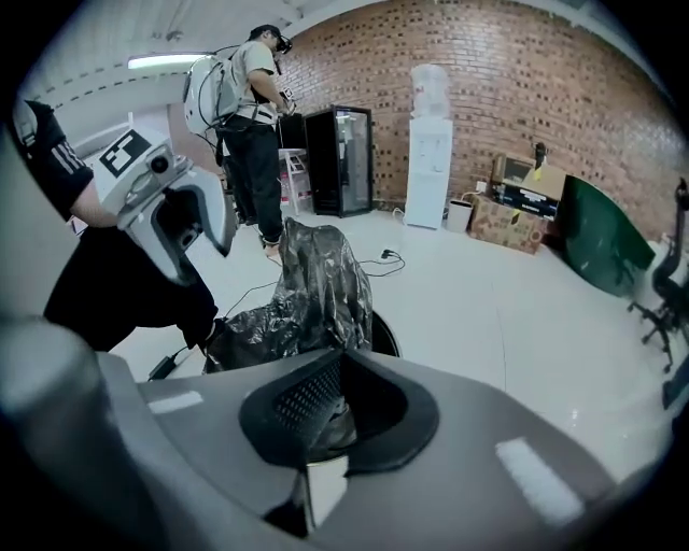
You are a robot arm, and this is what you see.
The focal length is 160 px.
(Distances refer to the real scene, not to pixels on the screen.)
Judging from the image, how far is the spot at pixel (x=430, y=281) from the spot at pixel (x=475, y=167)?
~51.2 in
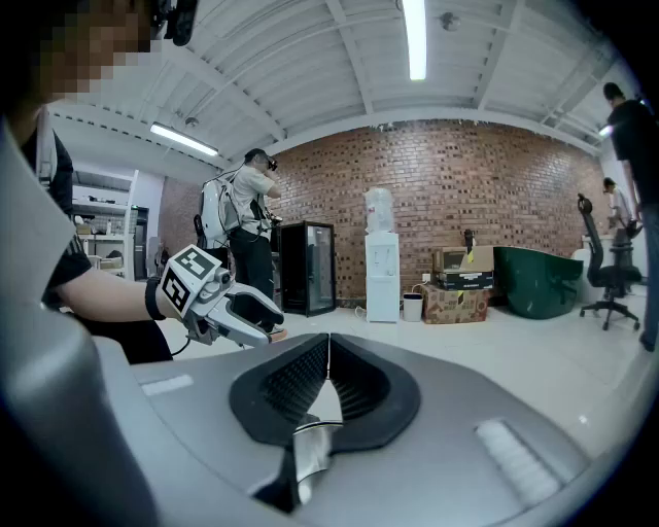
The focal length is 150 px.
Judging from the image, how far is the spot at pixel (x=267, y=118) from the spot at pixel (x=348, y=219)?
~78.7 in
